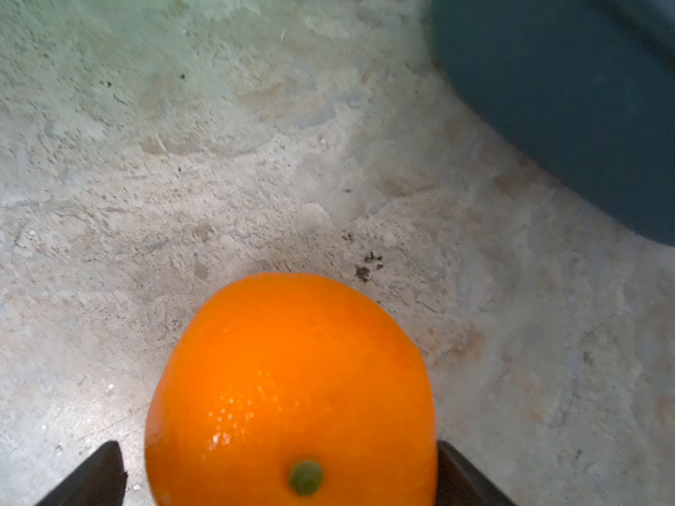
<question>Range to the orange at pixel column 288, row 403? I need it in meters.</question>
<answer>Roughly 0.07 m from the viewpoint.</answer>
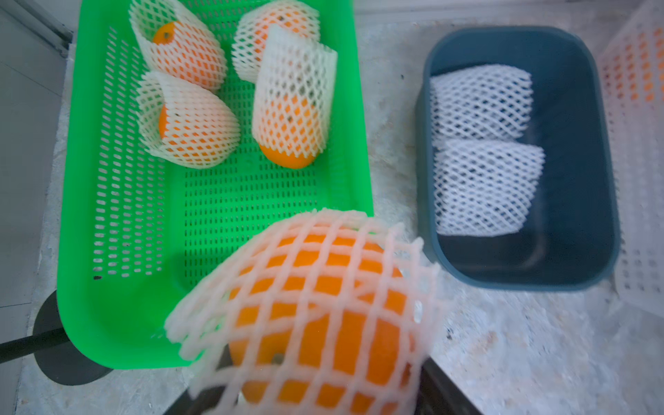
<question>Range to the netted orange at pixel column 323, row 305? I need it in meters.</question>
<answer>Roughly 0.07 m from the viewpoint.</answer>
